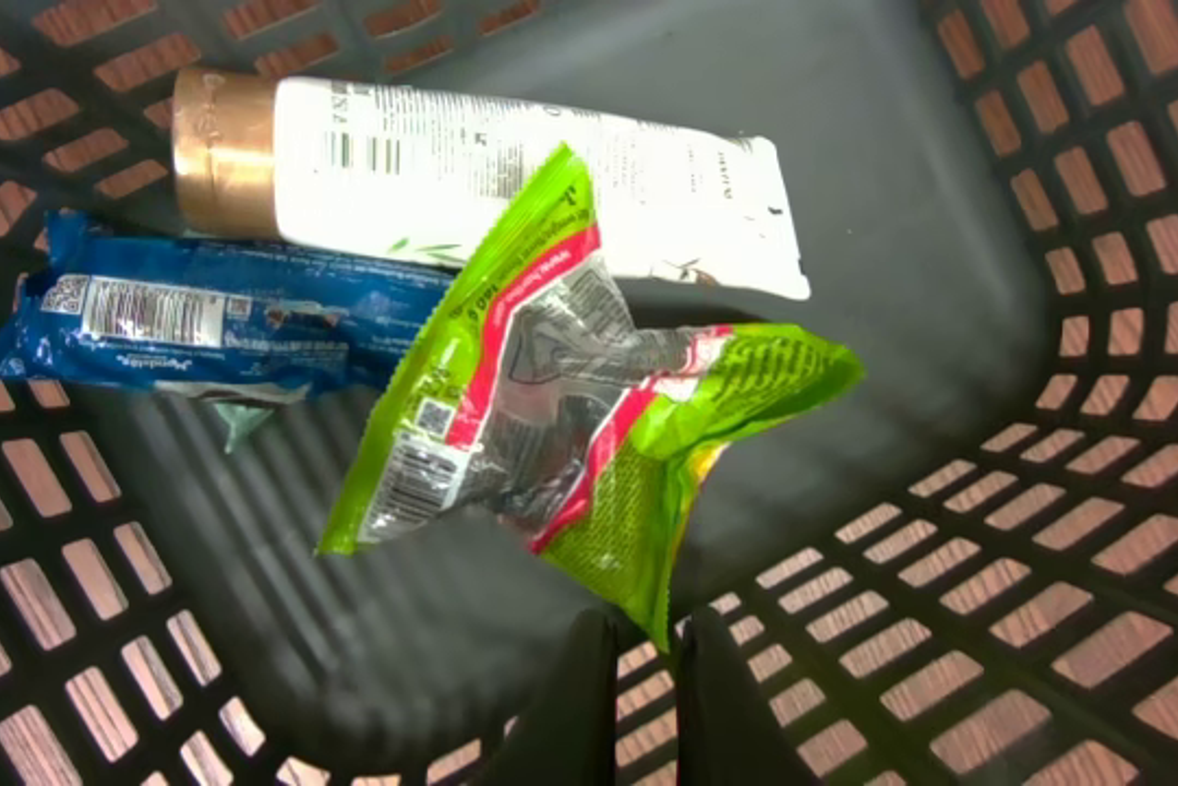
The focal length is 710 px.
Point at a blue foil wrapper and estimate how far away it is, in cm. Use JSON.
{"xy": [203, 328], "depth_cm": 21.2}
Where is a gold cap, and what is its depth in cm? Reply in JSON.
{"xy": [225, 153], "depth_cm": 19.7}
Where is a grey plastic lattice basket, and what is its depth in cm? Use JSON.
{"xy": [1161, 328], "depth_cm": 25.6}
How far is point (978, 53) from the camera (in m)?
0.275
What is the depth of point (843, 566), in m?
0.261
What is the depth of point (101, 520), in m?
0.228
